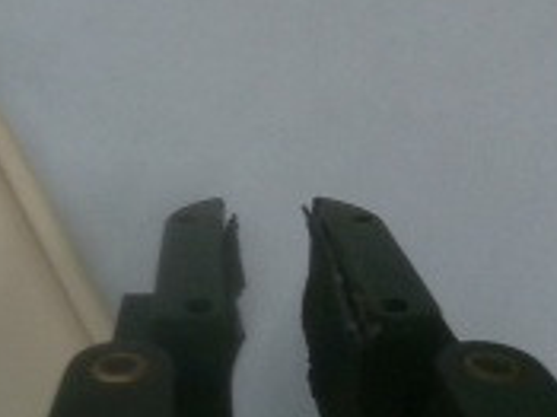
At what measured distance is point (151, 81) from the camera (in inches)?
5.65

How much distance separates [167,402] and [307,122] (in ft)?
0.325

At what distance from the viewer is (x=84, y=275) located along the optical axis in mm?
120

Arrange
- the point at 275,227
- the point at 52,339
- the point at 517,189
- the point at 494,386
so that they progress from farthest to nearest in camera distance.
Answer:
1. the point at 517,189
2. the point at 275,227
3. the point at 52,339
4. the point at 494,386

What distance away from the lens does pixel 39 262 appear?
119 millimetres

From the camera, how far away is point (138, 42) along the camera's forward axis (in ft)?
0.482

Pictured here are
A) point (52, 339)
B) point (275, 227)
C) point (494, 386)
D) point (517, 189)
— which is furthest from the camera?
point (517, 189)

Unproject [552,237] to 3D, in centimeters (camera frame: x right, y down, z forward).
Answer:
(5.9, 0.6, 15.9)

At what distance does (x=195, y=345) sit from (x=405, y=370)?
23 mm

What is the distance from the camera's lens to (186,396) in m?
0.070

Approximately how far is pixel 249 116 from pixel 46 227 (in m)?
0.050

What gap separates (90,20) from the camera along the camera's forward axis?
146 millimetres

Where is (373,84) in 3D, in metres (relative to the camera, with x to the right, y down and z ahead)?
(0.021, -0.028, 0.163)

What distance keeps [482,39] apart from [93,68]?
0.322 feet

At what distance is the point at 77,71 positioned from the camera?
0.139 metres

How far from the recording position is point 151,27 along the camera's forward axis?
5.89 inches

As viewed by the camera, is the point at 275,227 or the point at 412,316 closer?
the point at 412,316

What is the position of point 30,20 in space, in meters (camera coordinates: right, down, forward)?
(-0.052, -0.040, 0.141)

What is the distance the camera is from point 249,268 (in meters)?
0.132

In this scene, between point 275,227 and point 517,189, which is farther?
point 517,189

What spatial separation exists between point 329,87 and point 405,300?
88 mm

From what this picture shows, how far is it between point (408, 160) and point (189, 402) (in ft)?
0.321

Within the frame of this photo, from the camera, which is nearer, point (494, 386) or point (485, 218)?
point (494, 386)
